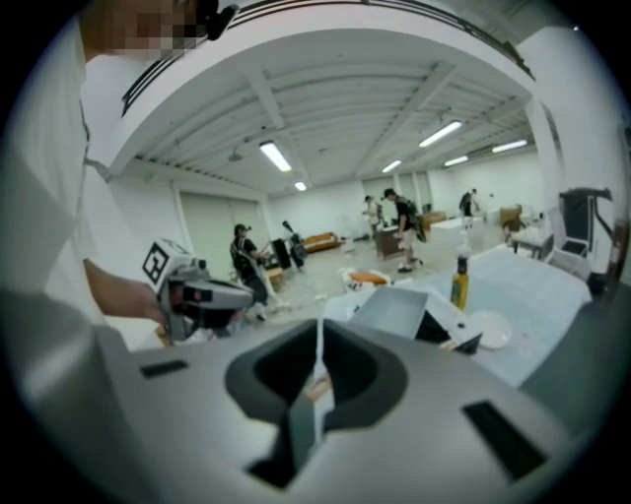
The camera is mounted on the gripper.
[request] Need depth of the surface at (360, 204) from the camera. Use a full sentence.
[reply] From the look of it, the surface at (360, 204) is 18.5 feet from the camera.
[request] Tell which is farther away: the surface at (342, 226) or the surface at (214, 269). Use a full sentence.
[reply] Looking at the surface at (342, 226) and the surface at (214, 269), the one further back is the surface at (342, 226).
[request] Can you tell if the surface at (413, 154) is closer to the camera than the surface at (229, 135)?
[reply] no
